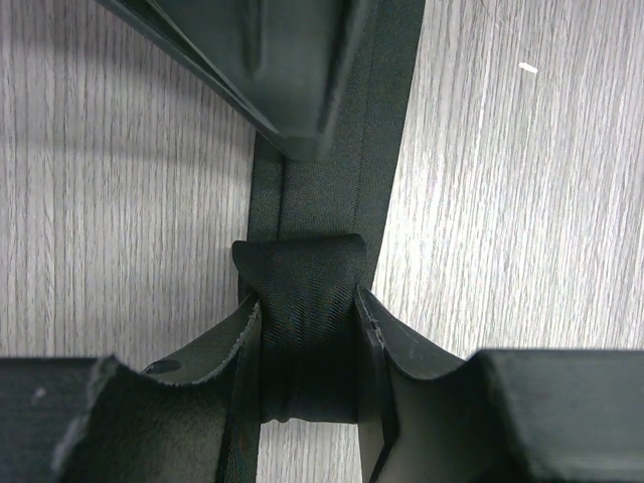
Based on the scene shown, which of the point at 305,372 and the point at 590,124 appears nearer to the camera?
the point at 305,372

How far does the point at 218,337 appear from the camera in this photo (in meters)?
0.09

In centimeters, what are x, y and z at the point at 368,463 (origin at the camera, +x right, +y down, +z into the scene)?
(1.3, 6.0, 10.8)

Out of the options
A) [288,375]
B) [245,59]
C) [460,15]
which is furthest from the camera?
[460,15]

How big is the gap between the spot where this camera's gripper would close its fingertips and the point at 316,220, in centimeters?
2.8

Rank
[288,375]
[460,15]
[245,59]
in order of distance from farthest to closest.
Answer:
[460,15] → [288,375] → [245,59]

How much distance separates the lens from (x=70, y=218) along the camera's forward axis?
0.491ft

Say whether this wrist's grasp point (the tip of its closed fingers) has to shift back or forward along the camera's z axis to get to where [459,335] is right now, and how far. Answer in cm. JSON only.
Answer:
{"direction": "forward", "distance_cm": 2.7}

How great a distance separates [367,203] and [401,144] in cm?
2.9

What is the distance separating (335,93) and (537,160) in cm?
11.4

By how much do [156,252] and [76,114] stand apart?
59 millimetres

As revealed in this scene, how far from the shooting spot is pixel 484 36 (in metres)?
0.16

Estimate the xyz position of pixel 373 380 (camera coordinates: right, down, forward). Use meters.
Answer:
(0.012, 0.033, 0.096)

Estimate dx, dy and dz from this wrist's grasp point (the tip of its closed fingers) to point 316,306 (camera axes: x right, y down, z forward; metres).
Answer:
(0.001, 0.004, -0.012)

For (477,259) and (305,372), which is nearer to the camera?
(305,372)

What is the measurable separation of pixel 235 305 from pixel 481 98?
135mm

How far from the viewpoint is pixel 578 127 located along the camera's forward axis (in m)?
0.17

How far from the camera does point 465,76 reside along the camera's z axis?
165 mm

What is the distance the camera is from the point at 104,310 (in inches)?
6.08

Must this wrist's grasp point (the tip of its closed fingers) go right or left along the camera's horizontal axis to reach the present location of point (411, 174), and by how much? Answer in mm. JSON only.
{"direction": "right", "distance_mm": 40}

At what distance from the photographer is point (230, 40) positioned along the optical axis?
0.09 meters

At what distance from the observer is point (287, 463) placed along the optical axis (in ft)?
0.56

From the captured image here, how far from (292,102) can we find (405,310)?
0.10 metres

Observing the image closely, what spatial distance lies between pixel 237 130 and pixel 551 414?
0.473 ft

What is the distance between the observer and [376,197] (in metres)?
0.16

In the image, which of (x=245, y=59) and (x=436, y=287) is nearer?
(x=245, y=59)

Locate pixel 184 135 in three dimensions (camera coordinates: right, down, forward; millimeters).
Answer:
(-53, -42, 152)
